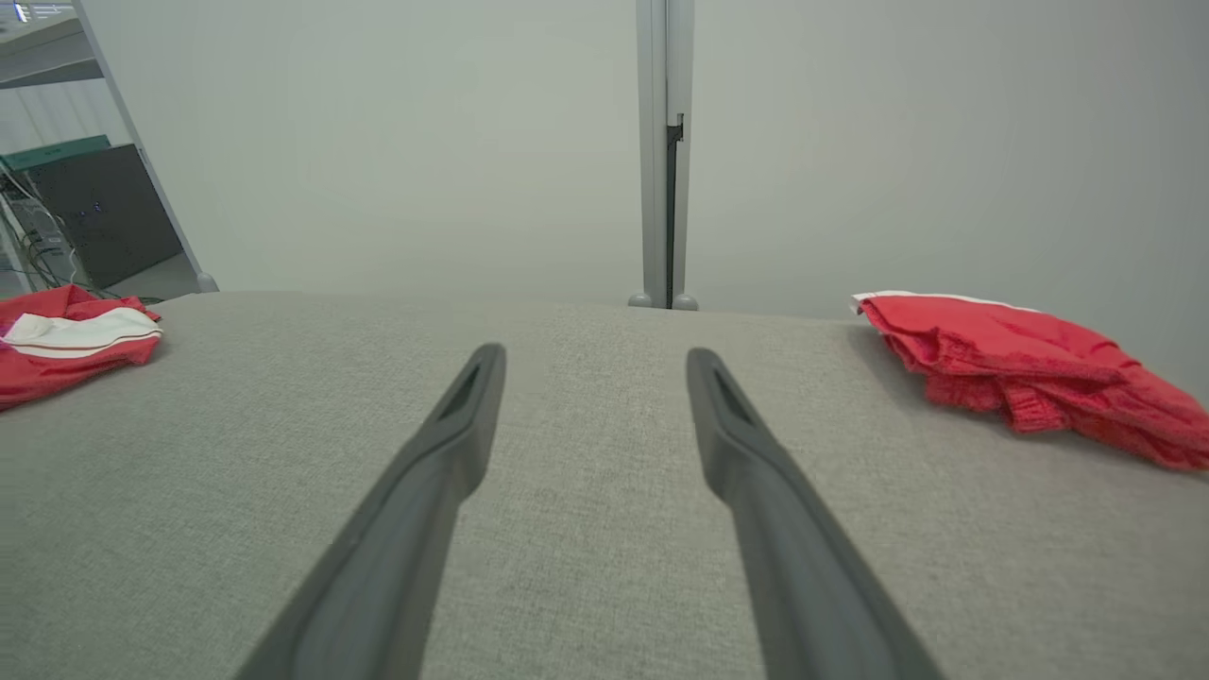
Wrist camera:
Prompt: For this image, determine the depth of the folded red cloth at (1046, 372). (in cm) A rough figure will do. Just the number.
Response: 23

